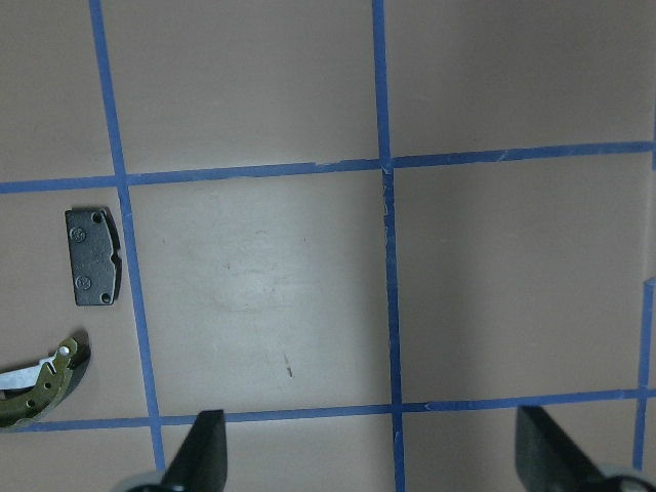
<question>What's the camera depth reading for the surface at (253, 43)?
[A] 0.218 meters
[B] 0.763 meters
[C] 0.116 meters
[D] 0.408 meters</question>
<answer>[D]</answer>
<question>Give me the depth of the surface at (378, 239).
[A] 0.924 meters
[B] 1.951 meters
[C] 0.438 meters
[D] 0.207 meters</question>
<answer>[C]</answer>
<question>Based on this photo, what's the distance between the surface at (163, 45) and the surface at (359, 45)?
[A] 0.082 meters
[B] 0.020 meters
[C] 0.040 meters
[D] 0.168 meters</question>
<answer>[D]</answer>
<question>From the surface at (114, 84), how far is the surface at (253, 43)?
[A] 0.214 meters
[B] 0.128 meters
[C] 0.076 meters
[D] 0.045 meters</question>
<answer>[B]</answer>
